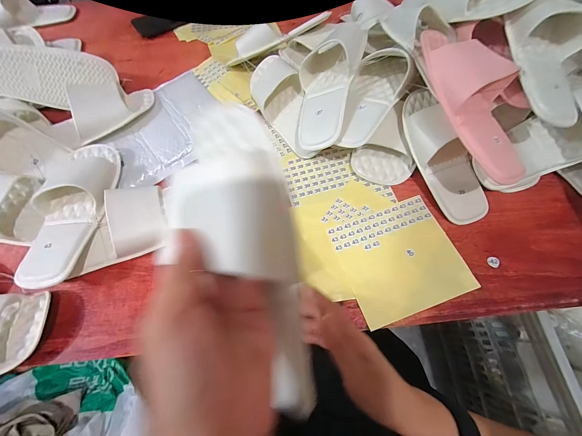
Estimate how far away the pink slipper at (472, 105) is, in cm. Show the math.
Edge pixels: (428, 29), (513, 185)
Physical size parallel to the image plane ~ 24.2 cm
Size in the image = sqrt((513 - 428)**2 + (185 - 29)**2) = 178 px
Focal length ~ 250 px
Distance = focal length * physical size / size in the image = 250 * 24.2 / 178 = 34.0 cm
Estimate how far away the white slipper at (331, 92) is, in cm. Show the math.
Edge pixels: (343, 23), (306, 151)
Physical size parallel to the image plane ~ 22.0 cm
Size in the image = sqrt((343 - 306)**2 + (151 - 23)**2) = 133 px
Distance = focal length * physical size / size in the image = 250 * 22.0 / 133 = 41.4 cm
